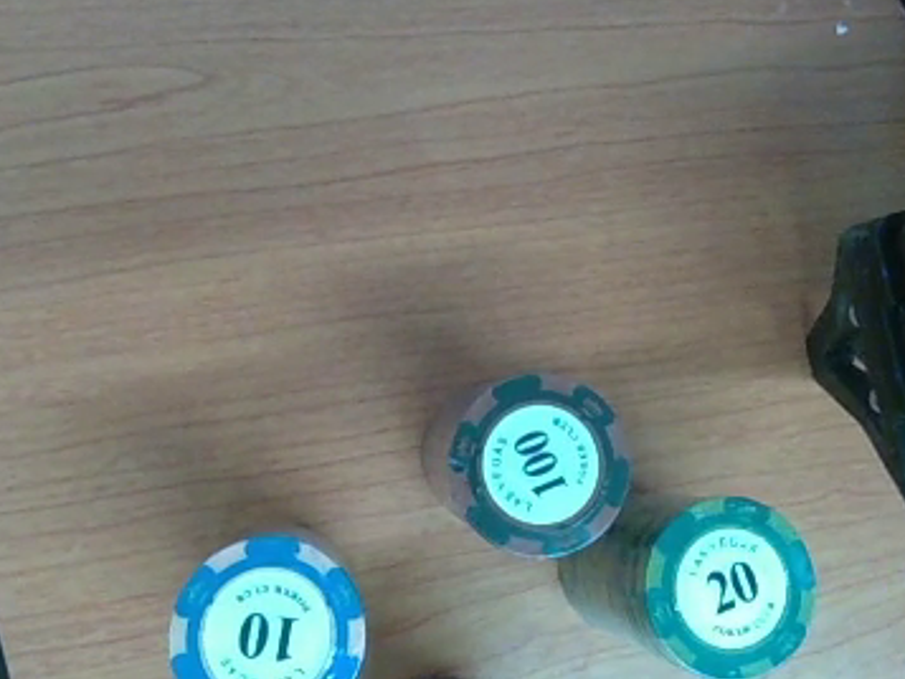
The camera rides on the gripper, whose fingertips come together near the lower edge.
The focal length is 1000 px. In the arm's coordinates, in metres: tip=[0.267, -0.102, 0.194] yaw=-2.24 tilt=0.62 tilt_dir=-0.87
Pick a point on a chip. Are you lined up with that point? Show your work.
Chip: at (267, 632)
Going straight down, the gripper lands at: (368, 548)
Gap right in the picture ≈ -0.024 m
Gap up in the picture ≈ -0.013 m
Picture right, in the arm's axes = (cos(yaw), sin(yaw)) = (cos(-2.24), sin(-2.24)) = (-0.620, -0.784)
Picture up, in the arm's axes = (-sin(yaw), cos(yaw)) = (0.784, -0.620)
Move = gap right × picture right + gap up × picture up = -0.024 × (-0.620, -0.784) + (-0.013) × (0.784, -0.620) = (0.005, 0.027) m
New position = tip + move = (0.267, -0.102) + (0.005, 0.027) = (0.272, -0.075) m
Distance to move = √(0.005² + 0.027²) = 0.027 m
Lined up (within 0.02 m)? 0.027 ≥ 0.02, so no
